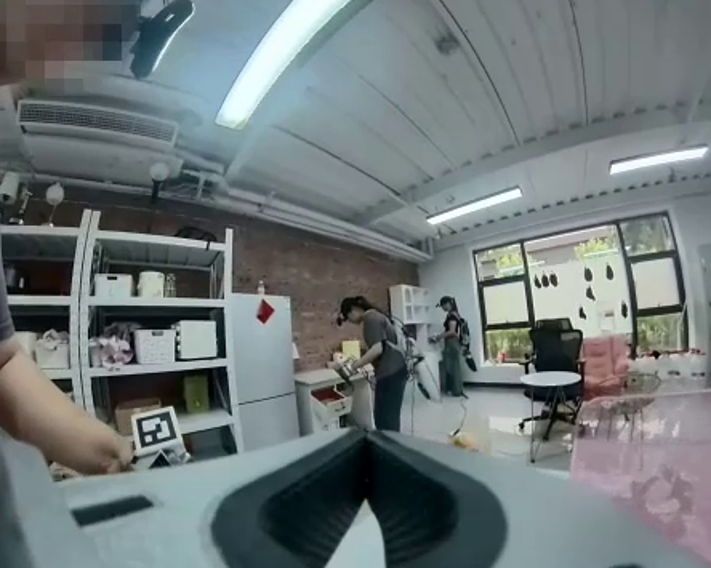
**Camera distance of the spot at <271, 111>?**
approx. 1577 millimetres

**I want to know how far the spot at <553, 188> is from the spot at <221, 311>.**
approx. 4396 millimetres

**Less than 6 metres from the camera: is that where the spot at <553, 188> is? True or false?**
true

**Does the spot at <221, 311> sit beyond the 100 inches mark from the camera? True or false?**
false

